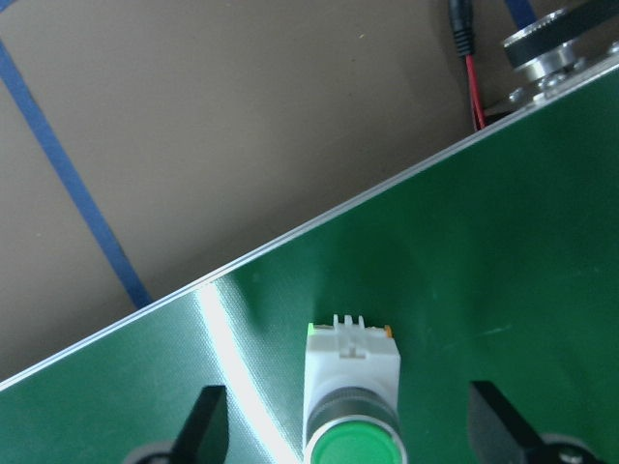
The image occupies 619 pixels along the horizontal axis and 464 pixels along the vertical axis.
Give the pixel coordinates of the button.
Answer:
(354, 396)

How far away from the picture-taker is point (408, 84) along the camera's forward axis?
229 millimetres

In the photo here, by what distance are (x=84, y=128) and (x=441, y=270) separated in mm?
199

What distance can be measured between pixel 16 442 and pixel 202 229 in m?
0.127

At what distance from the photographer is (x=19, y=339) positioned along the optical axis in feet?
0.858

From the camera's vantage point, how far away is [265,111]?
0.235 m

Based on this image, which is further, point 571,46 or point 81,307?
point 81,307

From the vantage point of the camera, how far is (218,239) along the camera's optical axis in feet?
0.809

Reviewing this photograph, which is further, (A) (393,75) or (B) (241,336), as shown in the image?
(A) (393,75)

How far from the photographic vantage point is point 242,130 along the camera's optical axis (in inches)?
9.33

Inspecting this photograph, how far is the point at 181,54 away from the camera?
0.233 meters

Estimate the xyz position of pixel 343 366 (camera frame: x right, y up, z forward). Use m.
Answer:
(0.011, -0.048, 0.157)

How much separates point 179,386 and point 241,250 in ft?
0.270

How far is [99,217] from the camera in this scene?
0.812 feet

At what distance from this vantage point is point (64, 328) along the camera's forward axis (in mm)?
259

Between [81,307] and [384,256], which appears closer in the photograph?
[384,256]

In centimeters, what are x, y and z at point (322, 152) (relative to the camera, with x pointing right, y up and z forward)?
(0.5, 4.2, 23.7)

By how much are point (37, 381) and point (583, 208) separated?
232mm
